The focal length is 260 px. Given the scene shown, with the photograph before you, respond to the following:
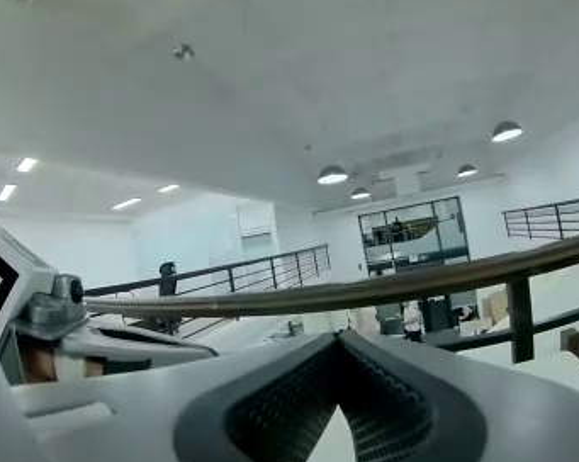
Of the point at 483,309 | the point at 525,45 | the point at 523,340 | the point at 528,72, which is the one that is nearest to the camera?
the point at 523,340

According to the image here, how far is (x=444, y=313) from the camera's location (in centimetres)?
677.0

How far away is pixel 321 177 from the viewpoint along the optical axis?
4190 millimetres

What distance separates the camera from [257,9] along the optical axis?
87.83 inches

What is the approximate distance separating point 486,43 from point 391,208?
5114 millimetres

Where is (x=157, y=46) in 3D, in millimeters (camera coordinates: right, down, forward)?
(-1643, -2067, 2495)

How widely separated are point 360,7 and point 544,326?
3.306 m

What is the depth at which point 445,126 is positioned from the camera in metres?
4.648

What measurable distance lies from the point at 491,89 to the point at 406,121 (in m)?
1.803

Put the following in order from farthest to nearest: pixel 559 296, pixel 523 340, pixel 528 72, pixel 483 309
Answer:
pixel 483 309, pixel 528 72, pixel 559 296, pixel 523 340

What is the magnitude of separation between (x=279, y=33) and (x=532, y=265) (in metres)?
3.300

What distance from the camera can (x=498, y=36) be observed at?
226.8 centimetres

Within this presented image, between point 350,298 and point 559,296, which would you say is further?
point 559,296

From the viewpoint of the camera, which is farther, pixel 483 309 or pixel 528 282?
pixel 483 309

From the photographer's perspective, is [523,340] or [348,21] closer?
[523,340]

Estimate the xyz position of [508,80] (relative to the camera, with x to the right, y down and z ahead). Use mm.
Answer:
(3847, -2718, 3073)

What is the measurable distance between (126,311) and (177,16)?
110.26 inches

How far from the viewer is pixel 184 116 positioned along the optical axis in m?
3.367

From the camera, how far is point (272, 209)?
19.366 feet

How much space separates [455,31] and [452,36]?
0.295ft

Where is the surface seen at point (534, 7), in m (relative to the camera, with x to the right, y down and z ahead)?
(3.049, -2.948, 1.631)

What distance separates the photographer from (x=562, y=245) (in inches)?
18.23

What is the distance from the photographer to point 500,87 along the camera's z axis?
327.6 centimetres
